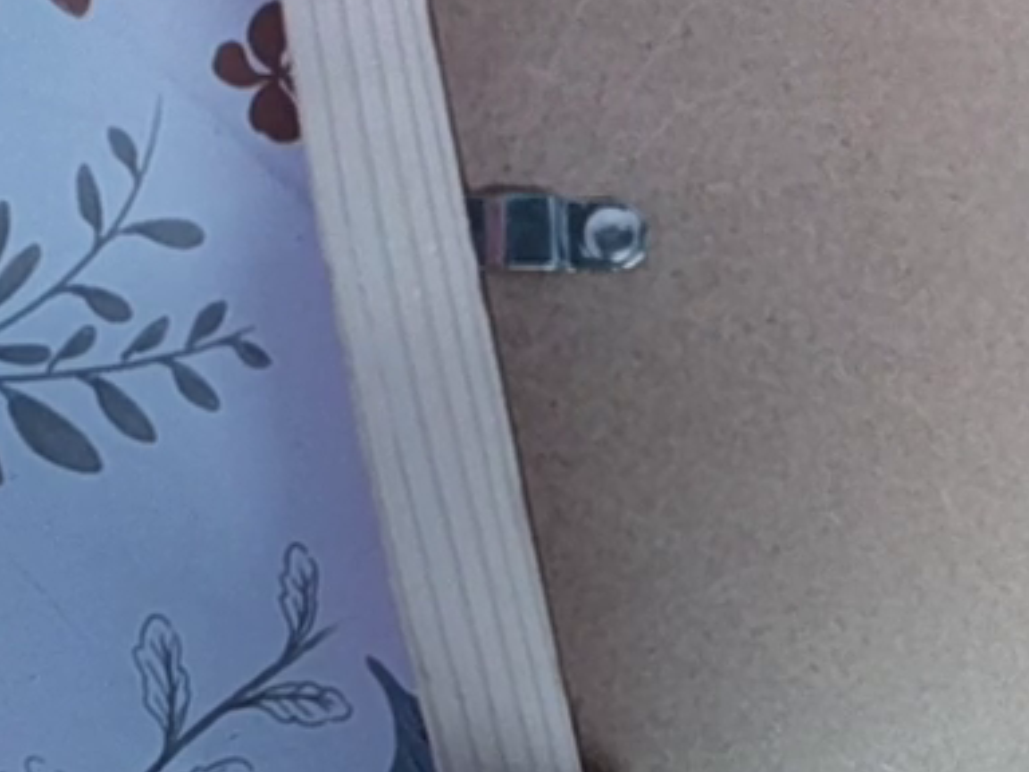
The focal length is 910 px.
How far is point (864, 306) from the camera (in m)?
0.101
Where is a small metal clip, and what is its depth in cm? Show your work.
Pixel: (529, 231)
Edges: (472, 230), (647, 230)
Apparent size = 647 − 472 = 175 px
Physical size ≈ 1.9 cm
Distance from the camera = focal length × physical size / apparent size = 910 × 1.9 / 175 = 9.9 cm
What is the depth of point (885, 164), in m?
0.101
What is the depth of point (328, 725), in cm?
10.2
